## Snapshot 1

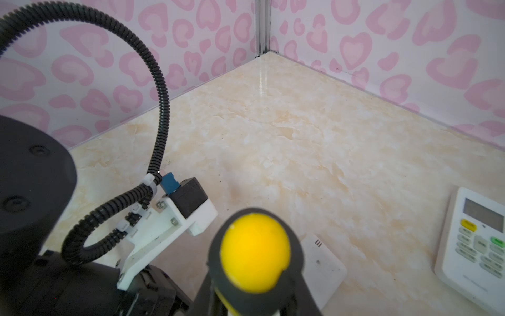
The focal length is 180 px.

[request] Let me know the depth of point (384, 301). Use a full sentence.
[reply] From where the picture was taken, point (384, 301) is about 18.8 cm away.
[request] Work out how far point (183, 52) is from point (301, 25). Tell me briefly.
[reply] distance from point (183, 52) to point (301, 25) is roughly 32.7 cm
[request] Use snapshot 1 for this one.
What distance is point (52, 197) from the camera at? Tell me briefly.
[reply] Point (52, 197) appears at a camera distance of 7.2 cm.
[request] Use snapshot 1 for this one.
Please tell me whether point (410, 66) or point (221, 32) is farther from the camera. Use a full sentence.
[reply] Of point (410, 66) and point (221, 32), the more remote from the camera is point (221, 32).
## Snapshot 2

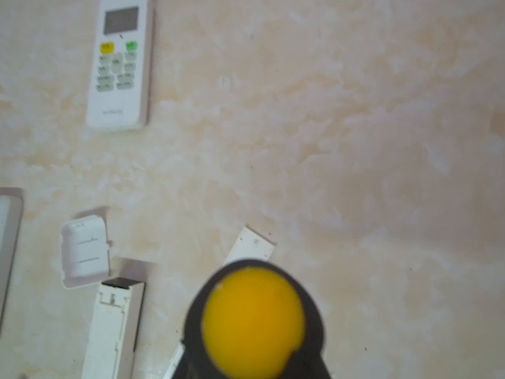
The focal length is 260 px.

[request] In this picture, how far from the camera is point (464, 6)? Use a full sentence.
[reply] By my estimate, point (464, 6) is 21.7 cm from the camera.
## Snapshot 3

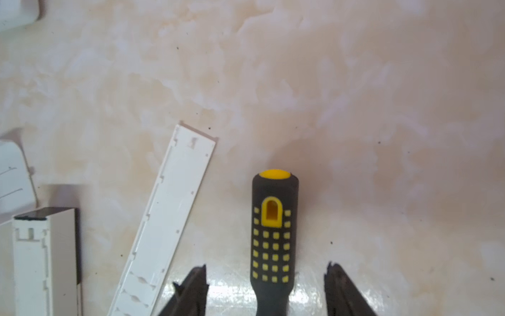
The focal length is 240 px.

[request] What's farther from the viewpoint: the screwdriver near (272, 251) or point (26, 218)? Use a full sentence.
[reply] Ranking the screwdriver near (272, 251) and point (26, 218) by depth, the farther comes out as point (26, 218).
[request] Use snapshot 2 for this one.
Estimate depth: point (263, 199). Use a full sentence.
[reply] The distance from the camera to point (263, 199) comes out to 21.7 cm.
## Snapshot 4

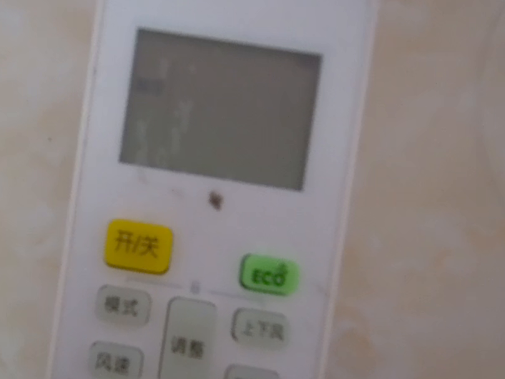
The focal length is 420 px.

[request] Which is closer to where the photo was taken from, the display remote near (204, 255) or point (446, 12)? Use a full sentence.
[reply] Between the display remote near (204, 255) and point (446, 12), the lens is nearest to the display remote near (204, 255).
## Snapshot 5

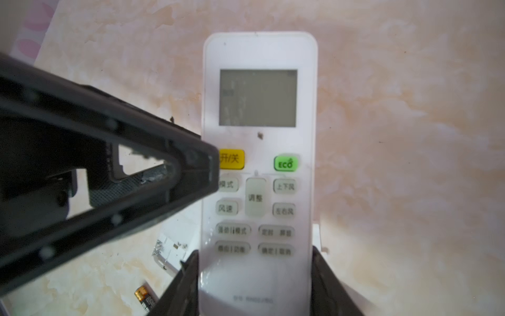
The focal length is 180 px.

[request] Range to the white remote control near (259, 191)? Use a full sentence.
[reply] By my estimate, the white remote control near (259, 191) is 8.1 cm from the camera.
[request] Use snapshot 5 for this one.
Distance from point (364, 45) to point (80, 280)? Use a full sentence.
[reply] The real-world distance between point (80, 280) and point (364, 45) is approximately 42.0 cm.
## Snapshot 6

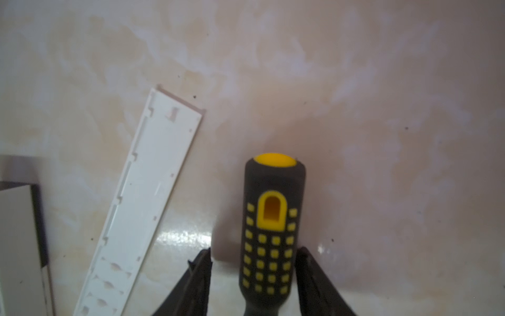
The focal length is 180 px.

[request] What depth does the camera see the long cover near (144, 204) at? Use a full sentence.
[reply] The long cover near (144, 204) appears at a camera distance of 10.0 cm.
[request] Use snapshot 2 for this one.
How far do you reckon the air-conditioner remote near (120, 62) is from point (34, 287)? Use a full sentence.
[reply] The distance from the air-conditioner remote near (120, 62) to point (34, 287) is 21.1 cm.
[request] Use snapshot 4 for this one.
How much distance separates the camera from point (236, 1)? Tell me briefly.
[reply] Point (236, 1) appears at a camera distance of 8.8 cm.
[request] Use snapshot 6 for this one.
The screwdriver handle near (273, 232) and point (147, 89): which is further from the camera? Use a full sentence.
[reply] Of the screwdriver handle near (273, 232) and point (147, 89), the camera is farther from point (147, 89).
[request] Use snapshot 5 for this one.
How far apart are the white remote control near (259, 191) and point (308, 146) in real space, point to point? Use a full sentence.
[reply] The vector from the white remote control near (259, 191) to point (308, 146) has a length of 2.9 cm.
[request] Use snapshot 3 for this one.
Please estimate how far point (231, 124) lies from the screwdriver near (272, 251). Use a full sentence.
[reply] The real-world distance between point (231, 124) and the screwdriver near (272, 251) is approximately 7.5 cm.
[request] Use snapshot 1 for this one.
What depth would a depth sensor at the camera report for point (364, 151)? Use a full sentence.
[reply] Seen from the camera, point (364, 151) lies at a depth of 30.8 cm.
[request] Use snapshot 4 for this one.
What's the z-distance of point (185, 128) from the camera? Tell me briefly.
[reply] The z-distance from the camera to point (185, 128) is 8.3 cm.
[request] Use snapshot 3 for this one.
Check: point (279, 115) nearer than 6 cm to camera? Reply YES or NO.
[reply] NO
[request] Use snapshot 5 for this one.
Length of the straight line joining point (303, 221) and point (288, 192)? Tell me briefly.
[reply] The 3D distance between point (303, 221) and point (288, 192) comes to 1.4 cm.
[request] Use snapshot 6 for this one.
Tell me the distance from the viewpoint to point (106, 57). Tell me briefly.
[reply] Point (106, 57) sits 9.4 cm from the camera.
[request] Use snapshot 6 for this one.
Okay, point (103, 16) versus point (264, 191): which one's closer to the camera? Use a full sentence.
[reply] From the camera's viewpoint, the closer of point (103, 16) and point (264, 191) is point (264, 191).
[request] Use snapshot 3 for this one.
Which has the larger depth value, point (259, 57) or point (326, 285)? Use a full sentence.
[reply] Between point (259, 57) and point (326, 285), the object deeper in the scene is point (259, 57).
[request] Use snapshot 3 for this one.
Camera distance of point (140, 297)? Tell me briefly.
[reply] Measured from the camera, point (140, 297) is 17.1 cm away.
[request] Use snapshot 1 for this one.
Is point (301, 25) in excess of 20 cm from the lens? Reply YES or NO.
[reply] YES
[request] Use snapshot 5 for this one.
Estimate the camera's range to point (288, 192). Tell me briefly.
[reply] The z-distance from the camera to point (288, 192) is 8.1 cm.
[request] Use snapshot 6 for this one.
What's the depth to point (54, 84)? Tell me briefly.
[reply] In camera coordinates, point (54, 84) has a depth of 9.9 cm.
